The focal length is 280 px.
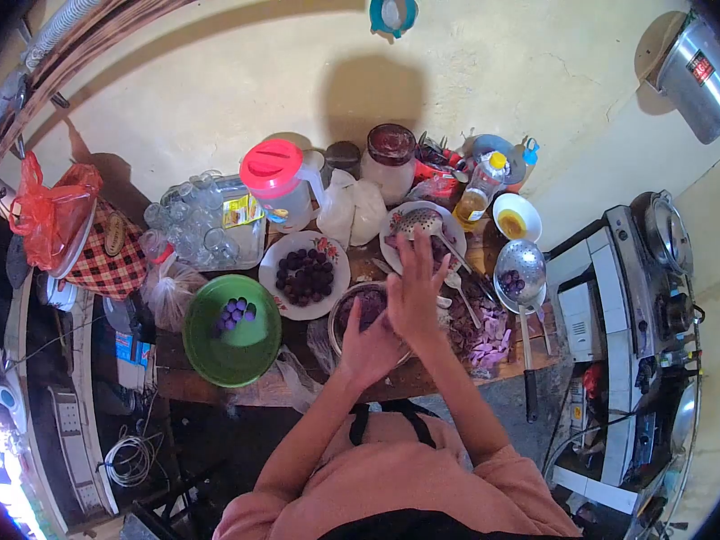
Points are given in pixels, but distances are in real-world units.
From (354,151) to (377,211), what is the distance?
0.164m

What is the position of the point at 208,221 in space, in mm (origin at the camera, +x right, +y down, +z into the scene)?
(-424, -136, 686)

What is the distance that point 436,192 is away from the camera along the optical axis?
2.239ft

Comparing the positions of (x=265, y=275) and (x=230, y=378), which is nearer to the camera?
(x=230, y=378)

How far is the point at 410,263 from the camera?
1.208 ft

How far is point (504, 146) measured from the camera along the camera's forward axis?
599 millimetres

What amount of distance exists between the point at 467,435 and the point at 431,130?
64.8 cm

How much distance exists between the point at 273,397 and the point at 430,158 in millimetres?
684

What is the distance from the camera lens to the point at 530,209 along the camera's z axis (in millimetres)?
663

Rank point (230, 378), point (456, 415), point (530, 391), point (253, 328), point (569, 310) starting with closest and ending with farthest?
1. point (456, 415)
2. point (530, 391)
3. point (230, 378)
4. point (253, 328)
5. point (569, 310)

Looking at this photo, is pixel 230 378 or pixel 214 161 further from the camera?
pixel 214 161

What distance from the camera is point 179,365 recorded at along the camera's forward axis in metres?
0.566

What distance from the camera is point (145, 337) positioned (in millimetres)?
600

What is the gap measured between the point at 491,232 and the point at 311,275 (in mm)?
482

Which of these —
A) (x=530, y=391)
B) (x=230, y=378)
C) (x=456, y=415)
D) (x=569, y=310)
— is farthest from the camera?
(x=569, y=310)

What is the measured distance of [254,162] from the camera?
19.17 inches

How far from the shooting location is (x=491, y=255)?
67.7 cm

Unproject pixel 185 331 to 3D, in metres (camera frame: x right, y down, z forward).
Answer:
(-0.393, 0.138, 0.523)

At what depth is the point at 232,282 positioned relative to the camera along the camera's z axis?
0.606 meters

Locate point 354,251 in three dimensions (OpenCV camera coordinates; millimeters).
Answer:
(-14, -46, 682)

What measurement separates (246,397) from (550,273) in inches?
68.01

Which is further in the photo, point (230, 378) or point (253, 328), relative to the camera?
point (253, 328)

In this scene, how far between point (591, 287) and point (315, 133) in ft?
4.940
